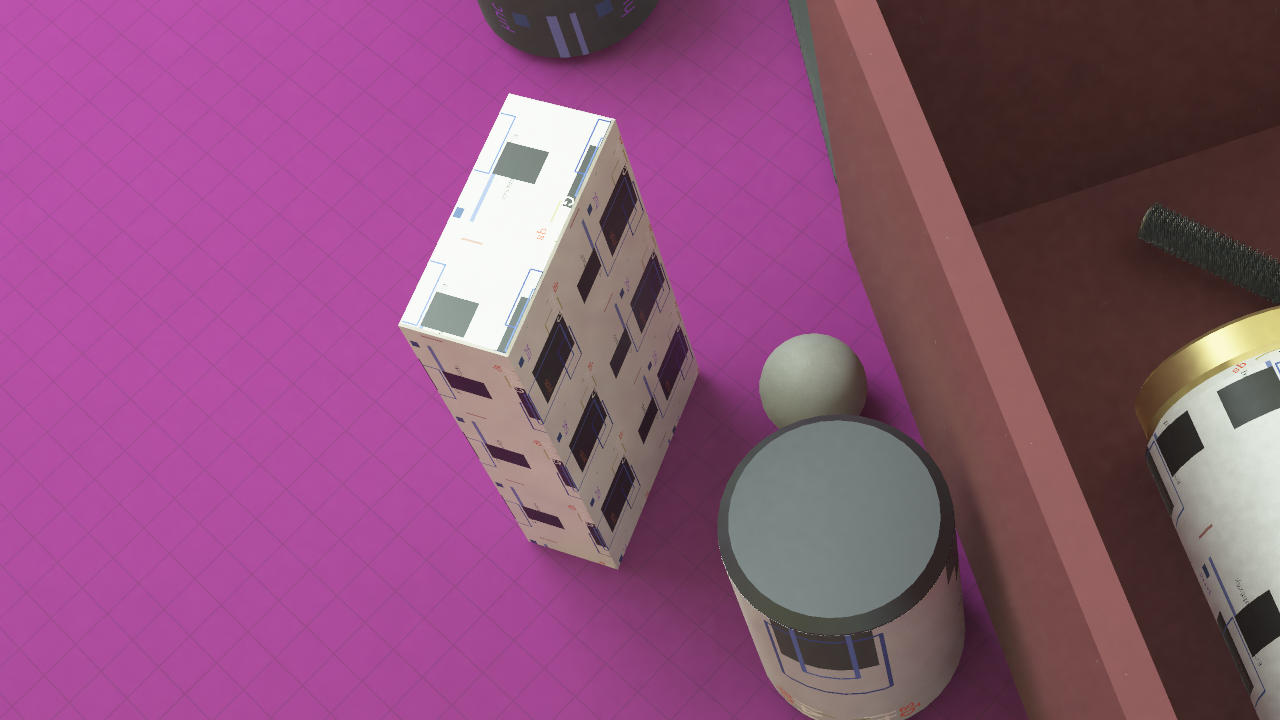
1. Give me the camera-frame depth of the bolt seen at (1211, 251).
0.744 m.
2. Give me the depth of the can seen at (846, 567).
0.626 m.
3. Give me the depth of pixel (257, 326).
0.833 m.
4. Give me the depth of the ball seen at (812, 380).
0.736 m.
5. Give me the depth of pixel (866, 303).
0.789 m.
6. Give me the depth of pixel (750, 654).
0.734 m.
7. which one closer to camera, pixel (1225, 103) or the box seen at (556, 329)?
The box seen at (556, 329).
